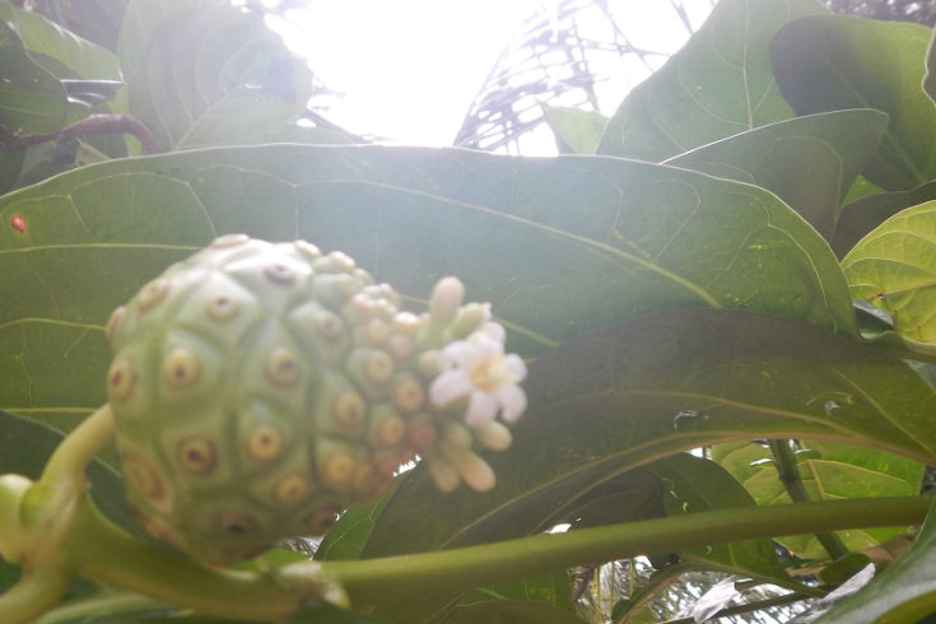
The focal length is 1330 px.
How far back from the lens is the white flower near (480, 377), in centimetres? The camera is separated from the white flower near (480, 377) by 17.1 cm.
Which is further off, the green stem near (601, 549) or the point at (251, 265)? Checking the green stem near (601, 549) against the point at (251, 265), the farther from the camera turns out to be the green stem near (601, 549).
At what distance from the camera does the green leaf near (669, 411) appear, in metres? The depth of the green leaf near (669, 411) is 0.239 m.
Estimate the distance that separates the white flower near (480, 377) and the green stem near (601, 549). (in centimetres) The segment joining the white flower near (480, 377) and the green stem near (601, 549) has a length of 5.2 cm.
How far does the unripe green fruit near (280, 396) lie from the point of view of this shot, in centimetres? The camera sees the unripe green fruit near (280, 396) at a depth of 16.4 cm.
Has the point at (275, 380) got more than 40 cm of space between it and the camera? no
